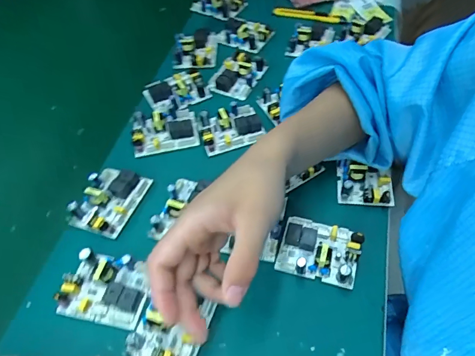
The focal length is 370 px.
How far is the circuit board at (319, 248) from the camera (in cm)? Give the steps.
Opposite edges: (281, 240), (358, 261)
Physical span ≈ 8.1 cm
Span in the image = √((358 − 281)² + (261 − 240)²) = 80 px
Distance = focal length × physical span ÷ span in the image = 370 × 8.1 ÷ 80 = 37.5 cm
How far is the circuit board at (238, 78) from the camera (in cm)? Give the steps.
Opposite edges: (252, 54), (222, 95)
Physical span ≈ 7.3 cm
Span in the image = √((252 − 222)² + (95 − 54)²) = 51 px
Distance = focal length × physical span ÷ span in the image = 370 × 7.3 ÷ 51 = 53.0 cm
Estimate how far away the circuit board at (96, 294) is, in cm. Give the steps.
Opposite edges: (63, 278), (149, 297)
Physical span ≈ 8.6 cm
Span in the image = √((149 − 63)² + (297 − 278)²) = 88 px
Distance = focal length × physical span ÷ span in the image = 370 × 8.6 ÷ 88 = 36.2 cm
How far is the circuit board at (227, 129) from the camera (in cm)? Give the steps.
Opposite edges: (200, 136), (260, 119)
Physical span ≈ 8.2 cm
Span in the image = √((260 − 200)² + (136 − 119)²) = 62 px
Distance = focal length × physical span ÷ span in the image = 370 × 8.2 ÷ 62 = 48.9 cm
